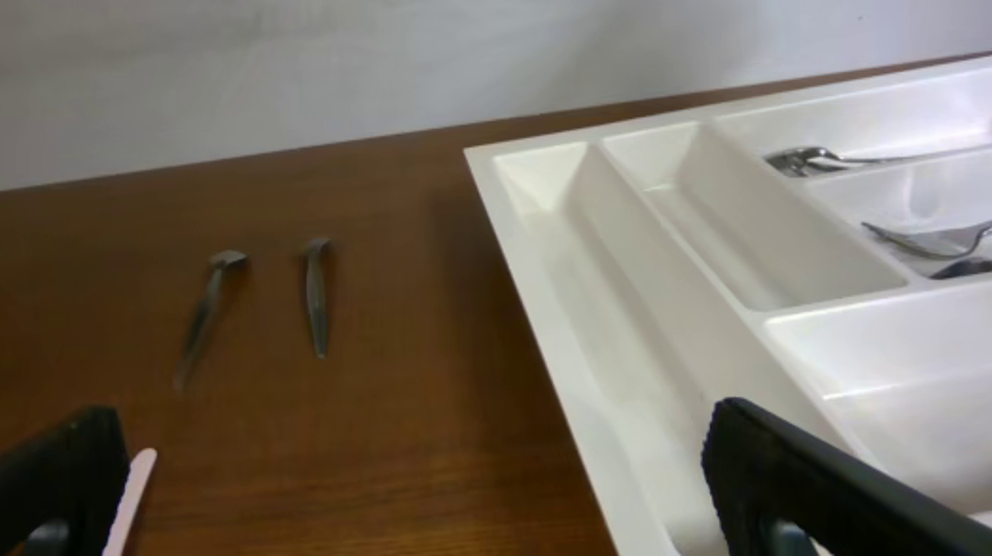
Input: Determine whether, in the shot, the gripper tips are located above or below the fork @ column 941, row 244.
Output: Below
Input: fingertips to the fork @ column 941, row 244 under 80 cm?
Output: Yes
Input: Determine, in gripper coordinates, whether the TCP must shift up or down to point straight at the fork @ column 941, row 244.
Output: Down
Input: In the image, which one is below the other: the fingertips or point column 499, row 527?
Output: Point column 499, row 527
